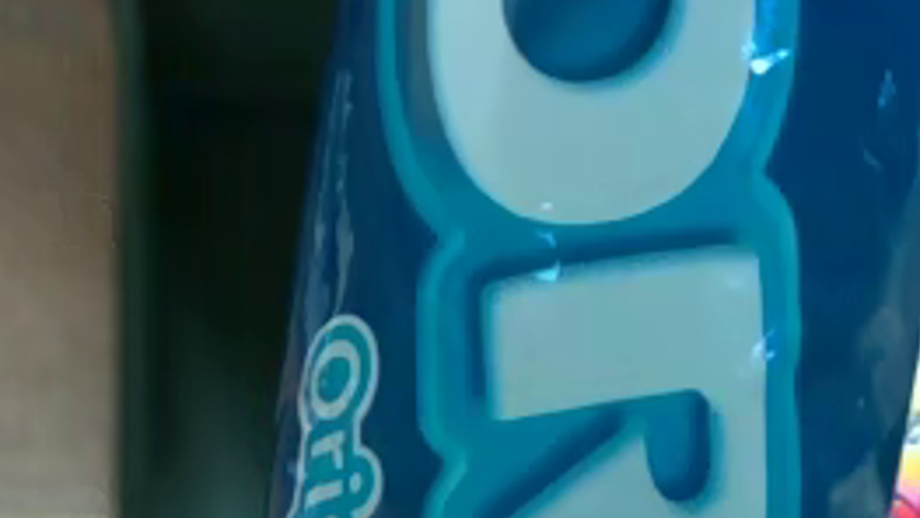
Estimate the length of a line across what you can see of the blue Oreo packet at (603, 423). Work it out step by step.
True size ≈ 4.1 cm
Endpoints: (286, 384), (897, 460)
Size in pixels = √((897 - 286)² + (460 - 384)²) = 616 px
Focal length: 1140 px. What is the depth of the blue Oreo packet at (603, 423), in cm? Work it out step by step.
Distance = focal length × true size / size in pixels = 1140 × 4.1 / 616 = 7.6 cm
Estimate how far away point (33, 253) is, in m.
0.206
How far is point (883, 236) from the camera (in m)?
0.072
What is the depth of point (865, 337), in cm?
7.2
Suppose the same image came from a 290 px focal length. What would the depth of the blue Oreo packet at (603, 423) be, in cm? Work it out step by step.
Distance = focal length × true size / size in pixels = 290 × 4.1 / 616 = 1.9 cm
